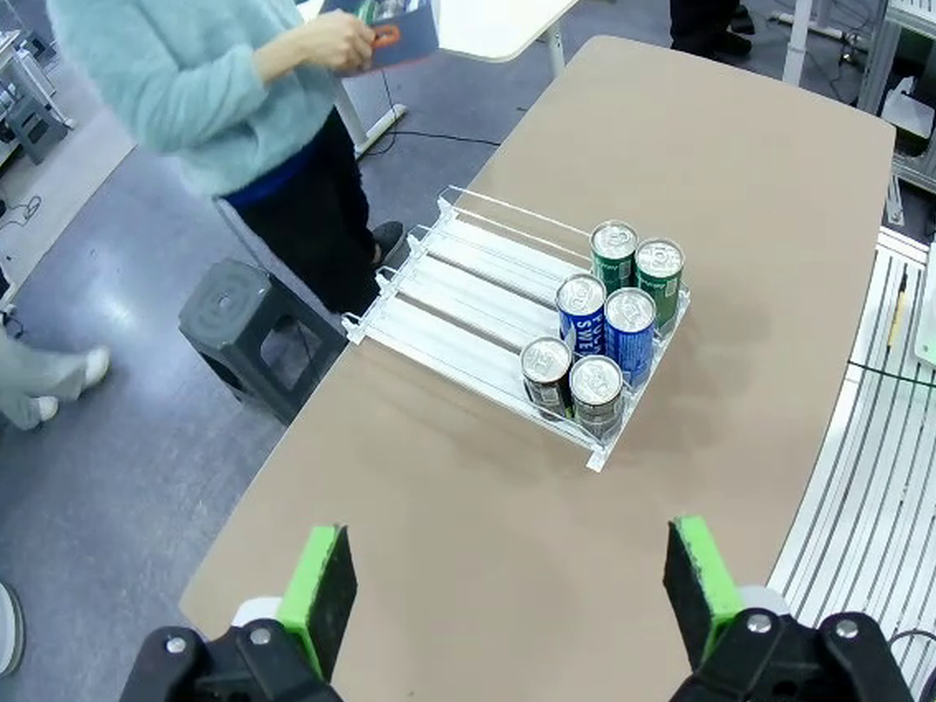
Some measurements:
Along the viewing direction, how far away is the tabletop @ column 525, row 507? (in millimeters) 644 millimeters or so.
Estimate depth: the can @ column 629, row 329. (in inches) Depth: 22.4 inches.
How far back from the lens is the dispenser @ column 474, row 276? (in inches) Maybe 31.3 inches.
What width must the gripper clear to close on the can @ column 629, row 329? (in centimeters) About 4.9 centimeters.
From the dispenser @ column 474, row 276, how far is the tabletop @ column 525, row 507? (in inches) Roughly 12.6 inches.
